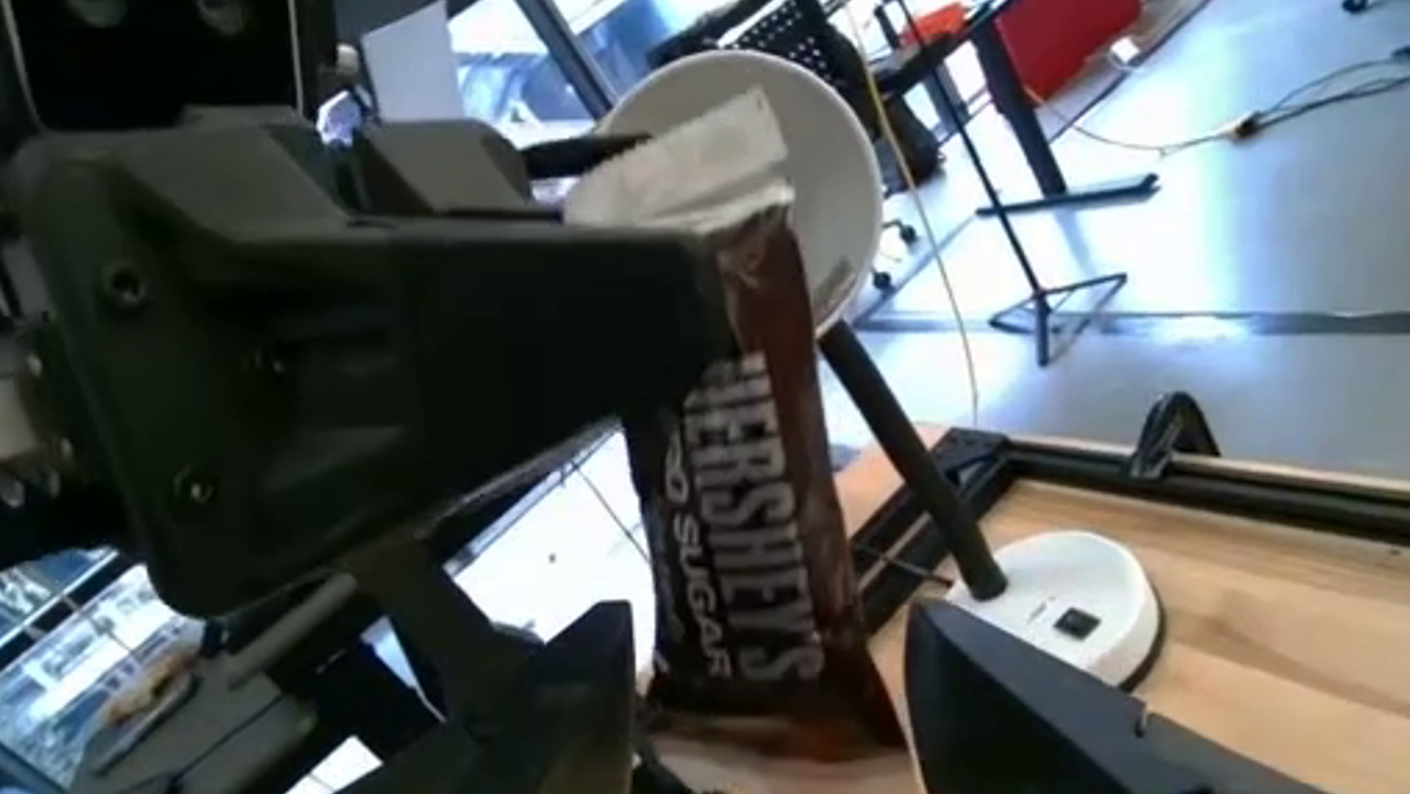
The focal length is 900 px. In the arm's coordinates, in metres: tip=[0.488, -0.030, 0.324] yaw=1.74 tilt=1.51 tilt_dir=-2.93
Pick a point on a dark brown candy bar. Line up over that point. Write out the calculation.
Dark brown candy bar: at (781, 617)
Going straight down, the gripper lands at: (783, 637)
Offset right in the image ≈ 0.003 m
Offset up in the image ≈ -0.006 m (measured parallel to the ground, though from here the point appears above the landing spot)
Image right, in the arm's axes = (cos(yaw), sin(yaw)) = (cos(1.74), sin(1.74)) = (-0.168, 0.986)
Image up, in the arm's axes = (-sin(yaw), cos(yaw)) = (-0.986, -0.168)
Move = offset right × image right + offset up × image up = 0.003 × (-0.168, 0.986) + (-0.006) × (-0.986, -0.168) = (0.005, 0.004) m
Goal = tip + move = (0.488, -0.030) + (0.005, 0.004) = (0.493, -0.026) m
Length of the move = √(0.005² + 0.004²) = 0.006 m
Lined up to begin with (within 0.02 m)? 0.006 < 0.02, so yes
